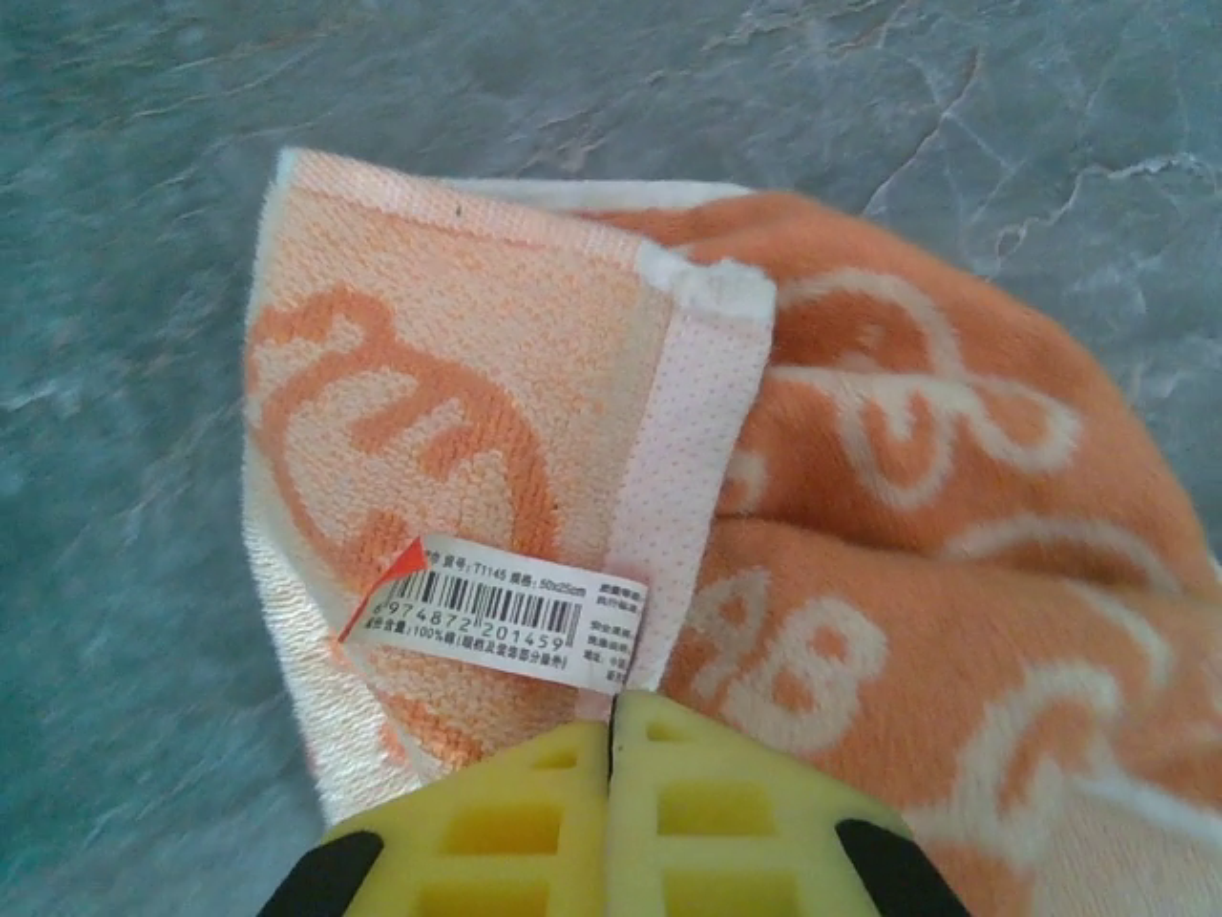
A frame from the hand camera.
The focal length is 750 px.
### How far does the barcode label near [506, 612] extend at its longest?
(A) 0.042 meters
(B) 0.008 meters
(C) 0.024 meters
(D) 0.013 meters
(A) 0.042 meters

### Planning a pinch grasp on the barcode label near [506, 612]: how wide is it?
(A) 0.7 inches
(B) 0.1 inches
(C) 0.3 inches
(A) 0.7 inches

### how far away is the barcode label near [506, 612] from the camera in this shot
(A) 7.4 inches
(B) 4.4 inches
(B) 4.4 inches

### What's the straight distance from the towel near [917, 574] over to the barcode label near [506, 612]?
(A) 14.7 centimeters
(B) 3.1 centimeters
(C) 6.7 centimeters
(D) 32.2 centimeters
(C) 6.7 centimeters

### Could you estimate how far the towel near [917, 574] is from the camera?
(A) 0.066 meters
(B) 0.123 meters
(B) 0.123 meters

